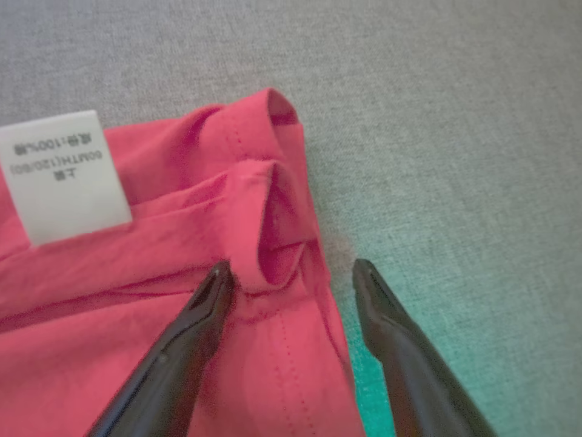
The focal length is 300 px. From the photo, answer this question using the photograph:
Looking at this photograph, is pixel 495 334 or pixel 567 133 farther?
pixel 567 133

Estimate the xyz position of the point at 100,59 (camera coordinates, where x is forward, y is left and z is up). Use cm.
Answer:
(12.7, 8.0, 6.7)

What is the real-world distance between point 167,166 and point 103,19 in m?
0.084

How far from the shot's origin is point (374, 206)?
0.110m

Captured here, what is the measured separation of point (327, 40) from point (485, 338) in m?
0.131

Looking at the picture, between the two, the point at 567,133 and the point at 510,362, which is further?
the point at 567,133

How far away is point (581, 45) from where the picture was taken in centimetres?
15.0

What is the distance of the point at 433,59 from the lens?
13.3 cm

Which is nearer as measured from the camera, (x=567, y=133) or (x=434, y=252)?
(x=434, y=252)

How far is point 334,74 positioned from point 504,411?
0.448ft

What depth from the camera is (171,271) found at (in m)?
0.101

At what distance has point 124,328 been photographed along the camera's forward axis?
0.307ft

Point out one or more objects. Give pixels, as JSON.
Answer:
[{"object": "white care label", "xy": [59, 176]}]

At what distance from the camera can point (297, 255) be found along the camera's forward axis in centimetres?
10.3

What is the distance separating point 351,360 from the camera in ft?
0.319

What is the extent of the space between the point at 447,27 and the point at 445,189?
8.2cm

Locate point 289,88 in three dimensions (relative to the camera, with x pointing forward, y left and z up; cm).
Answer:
(12.4, 0.1, 5.2)

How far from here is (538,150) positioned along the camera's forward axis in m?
0.122
